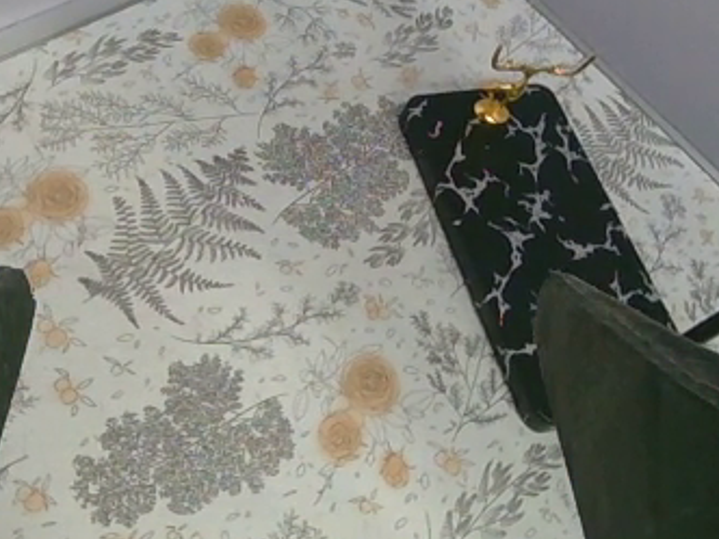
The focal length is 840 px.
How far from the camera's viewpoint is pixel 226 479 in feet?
1.636

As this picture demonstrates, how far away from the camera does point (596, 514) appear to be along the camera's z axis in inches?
5.05

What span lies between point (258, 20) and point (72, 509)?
39.3 centimetres

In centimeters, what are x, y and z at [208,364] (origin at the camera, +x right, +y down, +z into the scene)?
(-9.4, 5.8, 52.5)

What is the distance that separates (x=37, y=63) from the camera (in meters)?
0.577

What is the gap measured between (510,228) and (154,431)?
0.948 ft

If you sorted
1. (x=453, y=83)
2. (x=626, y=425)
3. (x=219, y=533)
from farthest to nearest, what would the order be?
(x=453, y=83), (x=219, y=533), (x=626, y=425)

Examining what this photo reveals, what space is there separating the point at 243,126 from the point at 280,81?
5.5 centimetres

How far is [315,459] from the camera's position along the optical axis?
52.1 cm

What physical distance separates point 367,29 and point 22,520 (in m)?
0.454

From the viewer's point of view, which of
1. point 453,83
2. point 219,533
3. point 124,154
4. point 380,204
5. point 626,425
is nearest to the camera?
point 626,425

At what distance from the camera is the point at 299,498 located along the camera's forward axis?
19.99 inches

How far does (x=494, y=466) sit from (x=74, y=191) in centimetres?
32.6

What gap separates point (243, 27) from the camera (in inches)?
25.68

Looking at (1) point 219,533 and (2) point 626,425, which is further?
(1) point 219,533

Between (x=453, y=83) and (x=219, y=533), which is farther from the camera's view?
(x=453, y=83)

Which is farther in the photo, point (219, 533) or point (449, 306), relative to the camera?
point (449, 306)

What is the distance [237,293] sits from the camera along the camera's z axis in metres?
0.551

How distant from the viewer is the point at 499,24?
2.449 ft

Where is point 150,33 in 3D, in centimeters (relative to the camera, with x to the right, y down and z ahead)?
(-16.0, -18.0, 62.0)

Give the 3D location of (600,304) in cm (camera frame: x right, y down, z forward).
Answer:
(3.6, 0.5, 12.9)

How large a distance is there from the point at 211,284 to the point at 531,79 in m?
0.349

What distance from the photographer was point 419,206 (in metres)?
0.629
